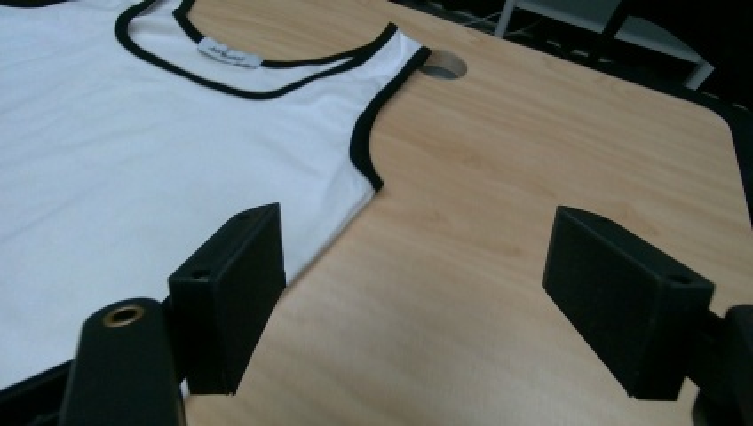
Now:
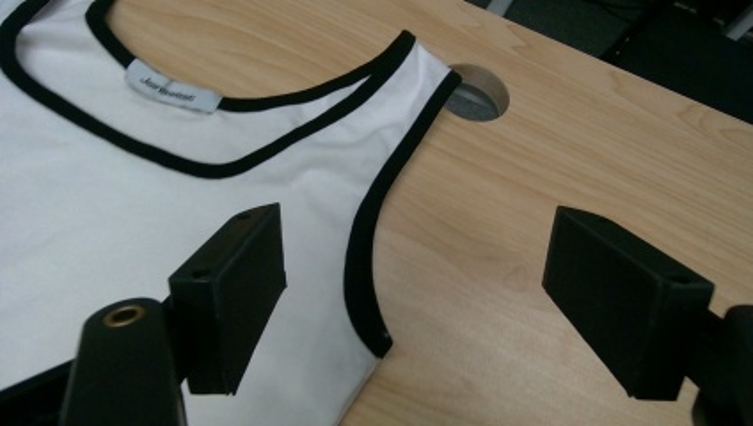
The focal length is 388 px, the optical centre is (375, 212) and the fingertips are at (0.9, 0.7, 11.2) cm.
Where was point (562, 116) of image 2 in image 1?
[507, 79]
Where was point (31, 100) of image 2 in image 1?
[136, 57]
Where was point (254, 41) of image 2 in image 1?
[285, 33]
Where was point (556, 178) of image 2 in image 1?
[504, 111]
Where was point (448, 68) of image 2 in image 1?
[421, 45]
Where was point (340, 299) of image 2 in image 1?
[346, 156]
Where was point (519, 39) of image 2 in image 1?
[474, 37]
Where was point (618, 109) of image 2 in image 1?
[549, 77]
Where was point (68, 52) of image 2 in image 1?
[160, 34]
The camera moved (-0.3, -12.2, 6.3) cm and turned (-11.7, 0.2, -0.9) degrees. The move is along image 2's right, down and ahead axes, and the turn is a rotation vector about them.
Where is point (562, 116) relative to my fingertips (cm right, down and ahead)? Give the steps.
In image 1: (507, 79)
Lens distortion: small
Without the rotation = (507, 79) rotated by (11.7, -0.2, 0.9) degrees = (521, -15)
Parallax in y = -15 - 116 = -131 px
Pixels from centre = -15 - 212 = -227 px
Depth = (focal length * move down - pixels from centre * move ahead) / parallax = (388 * (-12.2) - (-227) * 6.3) / (-131) = (-4733.6 - (-1430.1)) / (-131) = -3303.5 / (-131) = 25.2 cm
Right of the camera = (x - centre x) * depth / focal length = (562 - 375) * 25.2 / 388 = 12.1 cm
Down from the camera = (y - centre y) * depth / focal length = (116 - 212) * 25.2 / 388 = -6.2 cm
Offset = (right, down, depth) - fingertips = (12.1, -6.2, 25.2) - (0.9, 0.7, 11.2) = (11.2, -6.9, 14.0) cm
Between the fingers? no
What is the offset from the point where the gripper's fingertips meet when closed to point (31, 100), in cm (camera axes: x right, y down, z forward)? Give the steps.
In image 1: (136, 57)
Lens distortion: small
Without the rotation = (136, 57) rotated by (11.7, -0.2, 0.9) degrees = (110, -50)
Parallax in y = -50 - 100 = -150 px
Pixels from centre = -50 - 212 = -262 px
Depth = (focal length * move down - pixels from centre * move ahead) / parallax = (388 * (-12.2) - (-262) * 6.3) / (-150) = (-4733.6 - (-1650.6)) / (-150) = -3083 / (-150) = 20.6 cm
Right of the camera ~ -18.5 cm
Down from the camera ~ -6.0 cm
Offset = (right, down, depth) - fingertips = (-18.5, -6.0, 20.6) - (0.9, 0.7, 11.2) = (-19.4, -6.7, 9.4) cm
Between the fingers? no
